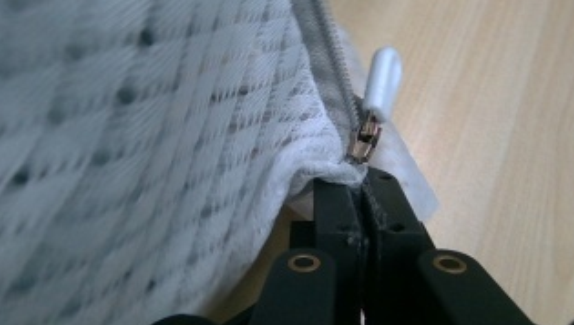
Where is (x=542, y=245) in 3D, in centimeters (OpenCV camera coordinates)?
(9.3, 3.0, 13.6)

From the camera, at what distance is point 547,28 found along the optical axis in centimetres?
16.9

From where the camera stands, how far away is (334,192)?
8.9cm

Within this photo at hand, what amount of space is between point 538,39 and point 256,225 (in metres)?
0.154

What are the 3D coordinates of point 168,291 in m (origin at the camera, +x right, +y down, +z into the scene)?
(-0.025, 0.028, 0.087)

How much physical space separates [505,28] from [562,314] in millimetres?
116

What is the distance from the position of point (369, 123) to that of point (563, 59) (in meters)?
0.131

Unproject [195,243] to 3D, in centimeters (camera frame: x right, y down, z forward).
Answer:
(-2.0, 1.8, 8.9)

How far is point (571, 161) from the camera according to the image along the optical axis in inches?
5.93

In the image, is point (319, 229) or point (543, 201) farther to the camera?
point (543, 201)

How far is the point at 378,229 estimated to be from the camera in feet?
0.243

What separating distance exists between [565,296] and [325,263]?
4.66 inches

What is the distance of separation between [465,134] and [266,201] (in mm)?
89

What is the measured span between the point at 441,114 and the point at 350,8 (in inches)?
2.04

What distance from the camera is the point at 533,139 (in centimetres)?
14.9

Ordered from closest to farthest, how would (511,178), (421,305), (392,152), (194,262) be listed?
(421,305)
(194,262)
(392,152)
(511,178)

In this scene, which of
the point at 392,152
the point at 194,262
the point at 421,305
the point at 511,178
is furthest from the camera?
the point at 511,178

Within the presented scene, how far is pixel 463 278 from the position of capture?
0.062m

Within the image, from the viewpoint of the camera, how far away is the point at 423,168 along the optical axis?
0.441 ft

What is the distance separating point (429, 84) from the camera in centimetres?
14.5

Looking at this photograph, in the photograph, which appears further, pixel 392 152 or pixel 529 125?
pixel 529 125

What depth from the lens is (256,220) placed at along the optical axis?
93mm

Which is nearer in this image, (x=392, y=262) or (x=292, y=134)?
(x=392, y=262)
